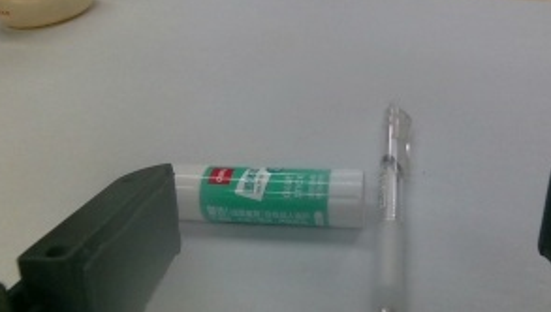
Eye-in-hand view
Question: For the spot at (224,277) and the spot at (38,307), which is farther from the camera?
Answer: The spot at (224,277)

Question: I'd like the distance from the camera to the spot at (531,83). Give it in centimetres.
Answer: Approx. 24.1 cm

Question: How far back from the lens is the spot at (516,106) (centimetres)?
Answer: Approx. 22.6 cm

Question: From this vantage point, how far off is the spot at (377,279) (centimetres)?
Answer: Approx. 15.7 cm

Question: Which has the larger depth value, the spot at (241,128) or the spot at (14,78)?
Answer: The spot at (14,78)

